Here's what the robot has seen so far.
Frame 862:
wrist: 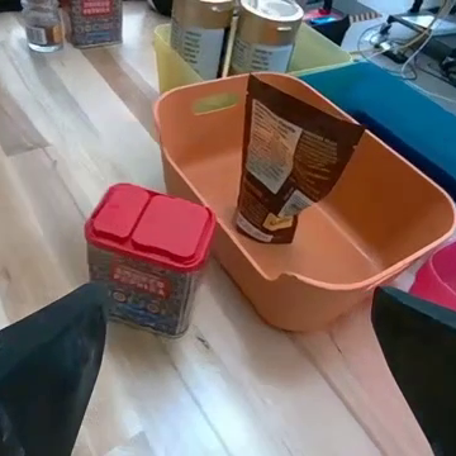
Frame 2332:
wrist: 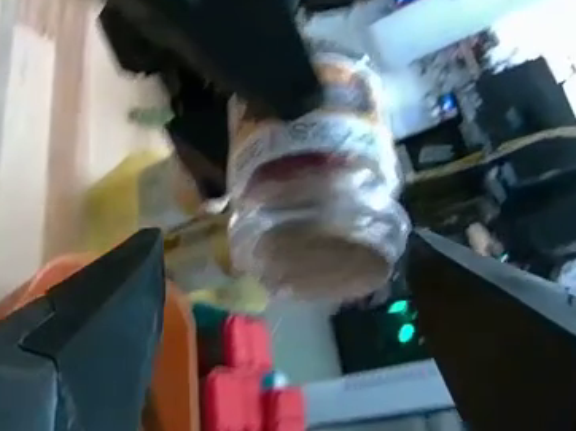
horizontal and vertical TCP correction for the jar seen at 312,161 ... right 0.5 cm, then up 1.2 cm
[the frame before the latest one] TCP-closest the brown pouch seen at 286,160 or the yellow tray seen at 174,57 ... the brown pouch
